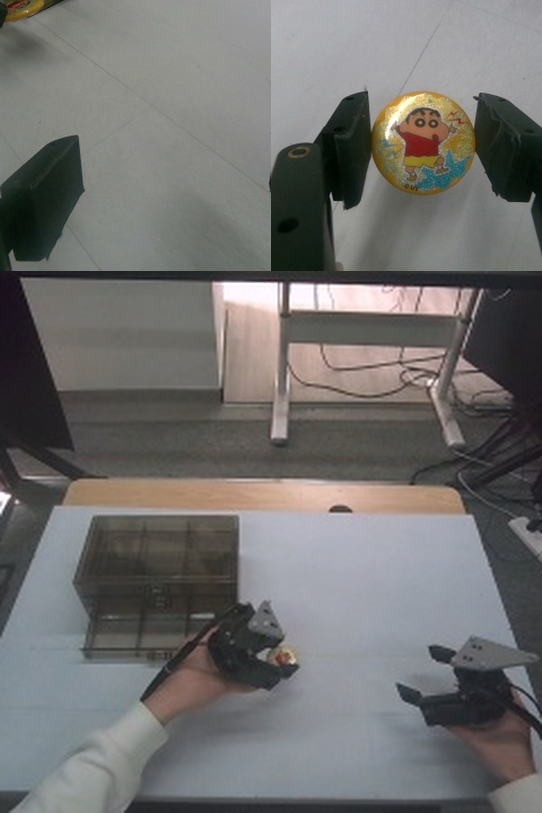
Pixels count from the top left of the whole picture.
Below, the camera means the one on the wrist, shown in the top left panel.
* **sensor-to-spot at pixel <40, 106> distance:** 191 millimetres.
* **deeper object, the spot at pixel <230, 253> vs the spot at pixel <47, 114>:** The spot at pixel <47, 114>.
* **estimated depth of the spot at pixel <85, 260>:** 123 millimetres.
